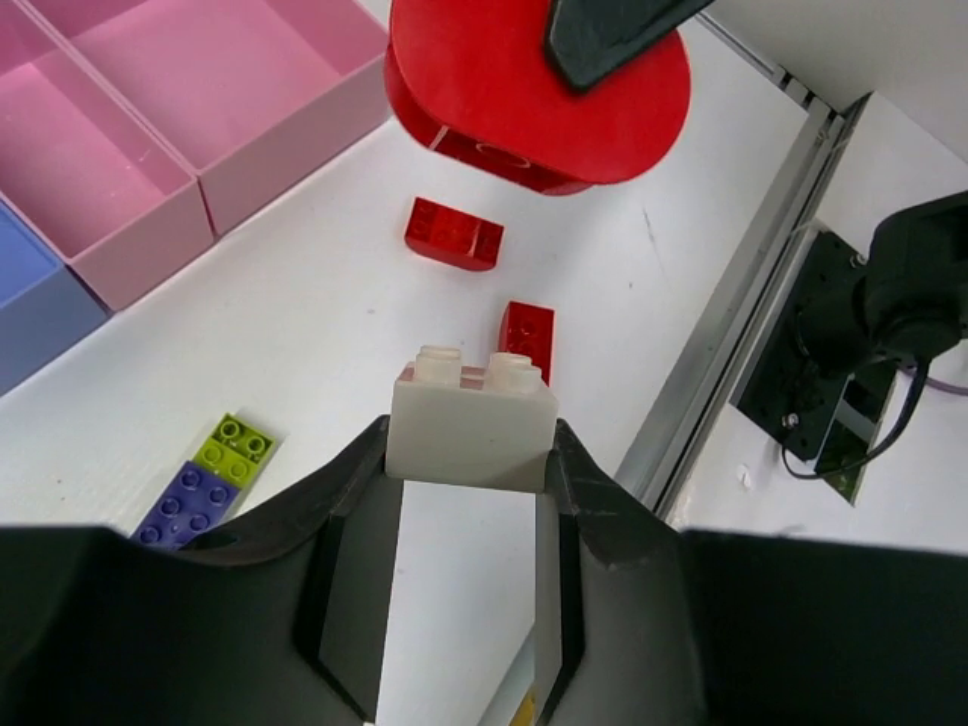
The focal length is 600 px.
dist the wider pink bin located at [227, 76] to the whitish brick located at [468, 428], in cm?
38 cm.

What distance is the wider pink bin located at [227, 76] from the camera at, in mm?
395 mm.

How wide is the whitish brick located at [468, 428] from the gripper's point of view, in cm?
3 cm.

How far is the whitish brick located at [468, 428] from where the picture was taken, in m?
0.12 m.

